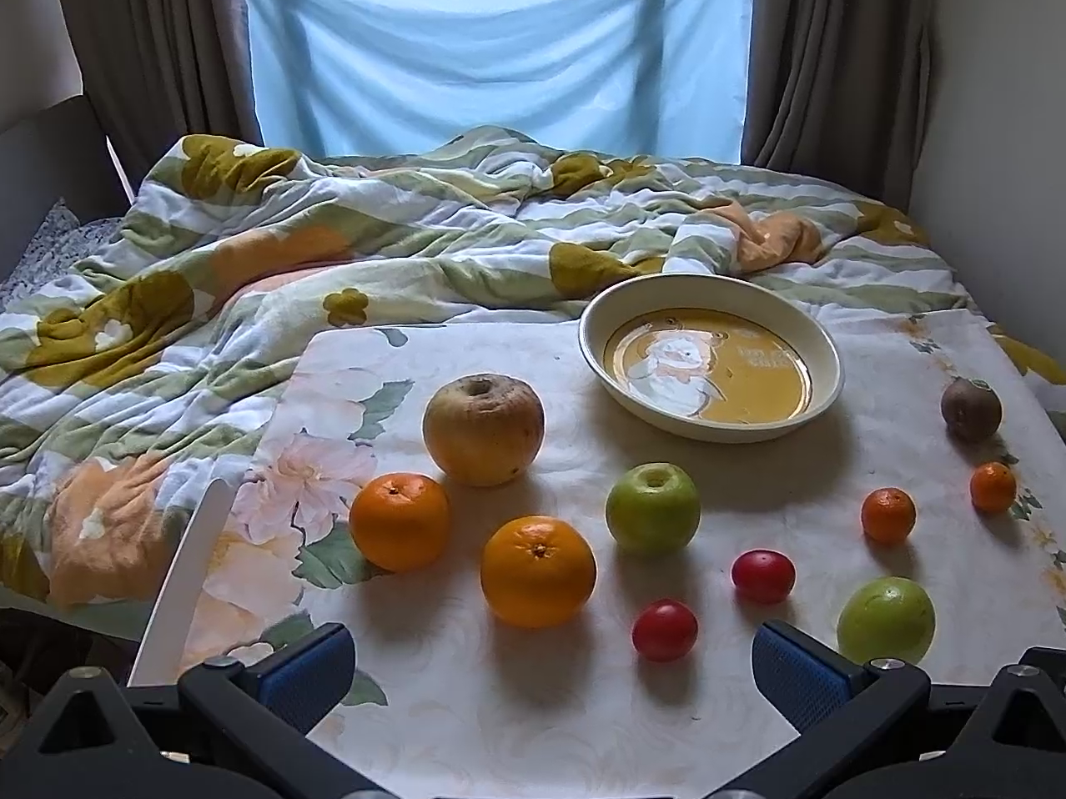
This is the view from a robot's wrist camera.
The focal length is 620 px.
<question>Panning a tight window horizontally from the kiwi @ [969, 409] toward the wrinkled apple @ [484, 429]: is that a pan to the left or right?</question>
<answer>left</answer>
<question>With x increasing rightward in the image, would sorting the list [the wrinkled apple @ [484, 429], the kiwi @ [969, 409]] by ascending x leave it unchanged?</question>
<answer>yes</answer>
